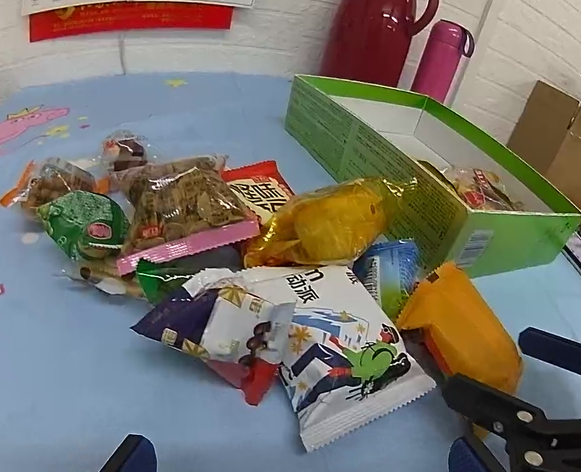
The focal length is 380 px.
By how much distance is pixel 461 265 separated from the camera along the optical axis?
259mm

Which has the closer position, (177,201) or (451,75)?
(177,201)

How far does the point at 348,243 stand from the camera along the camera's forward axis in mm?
198

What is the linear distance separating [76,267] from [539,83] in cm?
97.9

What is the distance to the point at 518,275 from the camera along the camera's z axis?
30.5cm

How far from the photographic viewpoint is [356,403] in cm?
16.1

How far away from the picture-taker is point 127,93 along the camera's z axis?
0.510 meters

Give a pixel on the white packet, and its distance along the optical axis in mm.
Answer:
(344, 355), 164 mm

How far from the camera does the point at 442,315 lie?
19.0cm

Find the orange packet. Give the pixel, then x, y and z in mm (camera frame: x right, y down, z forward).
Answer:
(466,330), at (95, 47, 183)

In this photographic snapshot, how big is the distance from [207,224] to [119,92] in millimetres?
439

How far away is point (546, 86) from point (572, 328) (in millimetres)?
722

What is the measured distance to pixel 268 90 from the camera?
58.5 centimetres

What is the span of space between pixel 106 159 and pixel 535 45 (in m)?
0.899

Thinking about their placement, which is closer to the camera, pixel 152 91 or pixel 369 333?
pixel 369 333

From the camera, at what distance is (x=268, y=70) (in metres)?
0.665

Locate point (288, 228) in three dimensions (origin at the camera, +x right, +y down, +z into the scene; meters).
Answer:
(-0.001, -0.004, 0.214)

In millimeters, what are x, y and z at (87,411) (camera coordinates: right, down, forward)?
(-98, 77, 147)

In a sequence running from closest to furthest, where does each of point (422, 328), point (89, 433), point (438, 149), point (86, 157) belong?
point (89, 433) < point (422, 328) < point (86, 157) < point (438, 149)
